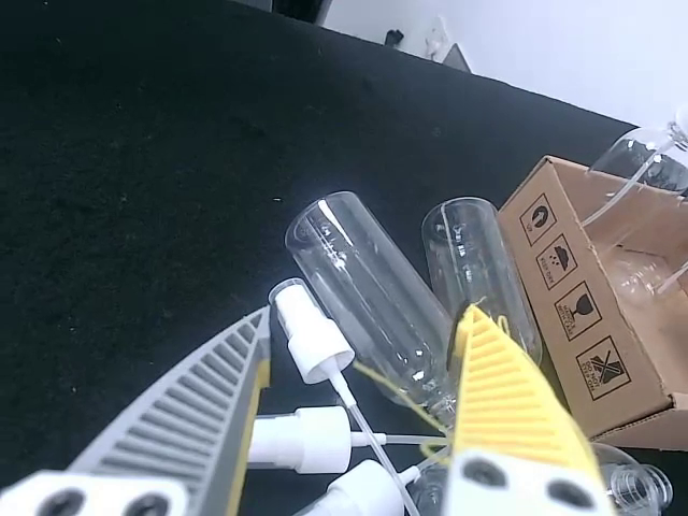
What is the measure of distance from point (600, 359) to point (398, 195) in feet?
0.447

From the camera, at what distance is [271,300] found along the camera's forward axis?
213mm

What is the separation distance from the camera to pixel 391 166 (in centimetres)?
30.8

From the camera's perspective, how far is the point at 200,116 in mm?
274

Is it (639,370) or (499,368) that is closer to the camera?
(499,368)

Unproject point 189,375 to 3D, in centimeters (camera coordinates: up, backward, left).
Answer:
(-2.7, -10.7, 3.1)

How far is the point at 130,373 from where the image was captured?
17.7cm

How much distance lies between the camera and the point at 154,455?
0.088 meters

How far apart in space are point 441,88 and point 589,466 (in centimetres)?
36.4

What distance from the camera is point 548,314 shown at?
25.2 cm

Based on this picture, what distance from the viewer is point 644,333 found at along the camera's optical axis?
0.300 metres

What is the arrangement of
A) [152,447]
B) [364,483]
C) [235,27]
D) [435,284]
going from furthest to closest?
[235,27], [435,284], [364,483], [152,447]

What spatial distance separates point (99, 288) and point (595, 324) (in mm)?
214

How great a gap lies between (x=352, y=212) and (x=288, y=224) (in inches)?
1.85

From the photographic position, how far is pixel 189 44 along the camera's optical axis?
12.28 inches

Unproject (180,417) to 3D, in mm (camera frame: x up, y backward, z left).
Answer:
(-33, -97, 30)

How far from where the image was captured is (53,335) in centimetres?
17.6

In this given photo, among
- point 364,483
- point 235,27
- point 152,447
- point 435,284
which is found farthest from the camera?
point 235,27

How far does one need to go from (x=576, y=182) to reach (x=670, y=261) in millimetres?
116

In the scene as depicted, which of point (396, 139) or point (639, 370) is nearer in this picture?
point (639, 370)

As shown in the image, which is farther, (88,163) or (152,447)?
(88,163)

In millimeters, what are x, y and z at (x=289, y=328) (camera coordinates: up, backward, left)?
(-32, -197, 17)

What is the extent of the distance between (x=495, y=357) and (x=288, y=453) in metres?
0.089
